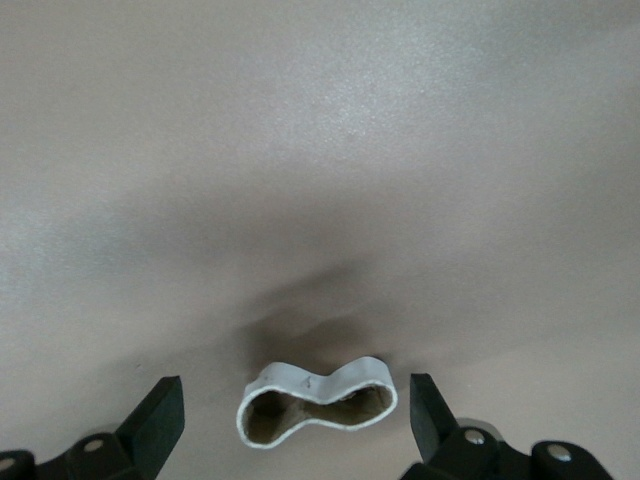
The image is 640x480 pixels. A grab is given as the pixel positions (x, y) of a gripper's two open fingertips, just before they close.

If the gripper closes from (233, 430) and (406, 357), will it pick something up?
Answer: Yes

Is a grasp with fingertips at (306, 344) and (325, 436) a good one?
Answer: Yes

